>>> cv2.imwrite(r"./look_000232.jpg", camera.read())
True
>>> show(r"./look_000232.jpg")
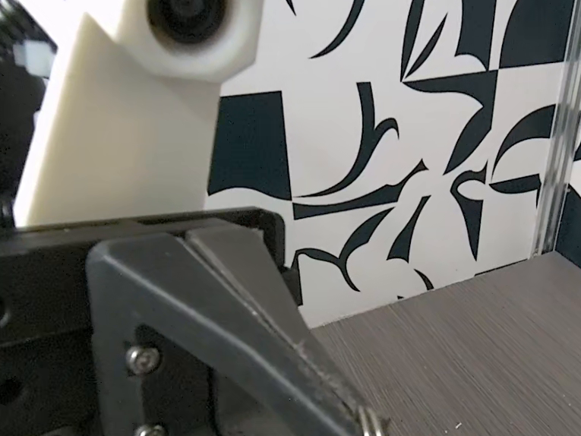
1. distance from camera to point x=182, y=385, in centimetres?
14.3 centimeters
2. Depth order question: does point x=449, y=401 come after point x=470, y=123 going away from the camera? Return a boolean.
false
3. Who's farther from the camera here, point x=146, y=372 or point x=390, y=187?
point x=390, y=187
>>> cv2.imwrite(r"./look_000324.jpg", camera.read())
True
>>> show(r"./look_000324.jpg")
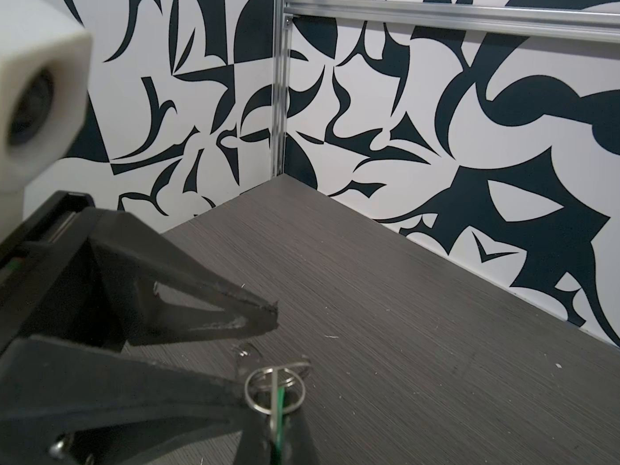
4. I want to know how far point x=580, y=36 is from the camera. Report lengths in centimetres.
45.7 centimeters
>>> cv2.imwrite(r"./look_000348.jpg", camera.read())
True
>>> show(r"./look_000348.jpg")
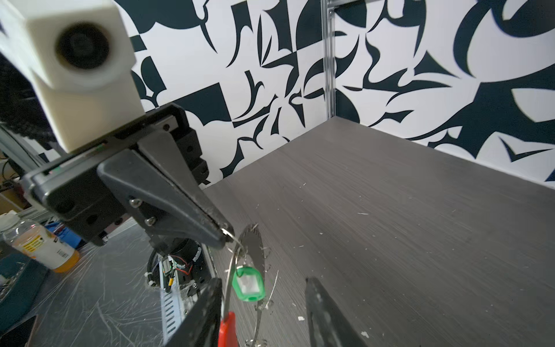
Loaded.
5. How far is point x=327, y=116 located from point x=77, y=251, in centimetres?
108.5 centimeters
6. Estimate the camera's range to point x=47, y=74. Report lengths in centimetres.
7.5 centimeters
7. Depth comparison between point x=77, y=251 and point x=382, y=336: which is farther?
point x=77, y=251
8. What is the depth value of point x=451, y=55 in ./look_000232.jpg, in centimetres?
72.5 centimeters
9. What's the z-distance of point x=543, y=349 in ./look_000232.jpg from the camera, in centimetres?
63.3 centimeters
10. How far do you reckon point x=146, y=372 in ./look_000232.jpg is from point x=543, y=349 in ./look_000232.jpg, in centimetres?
63.8 centimeters
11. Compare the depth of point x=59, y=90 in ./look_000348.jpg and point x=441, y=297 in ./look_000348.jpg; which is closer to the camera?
point x=59, y=90 in ./look_000348.jpg
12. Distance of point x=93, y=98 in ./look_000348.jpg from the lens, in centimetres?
11.1 centimeters
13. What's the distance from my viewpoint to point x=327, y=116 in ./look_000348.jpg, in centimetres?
95.6 centimeters
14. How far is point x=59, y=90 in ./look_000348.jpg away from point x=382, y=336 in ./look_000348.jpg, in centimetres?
45.3 centimeters
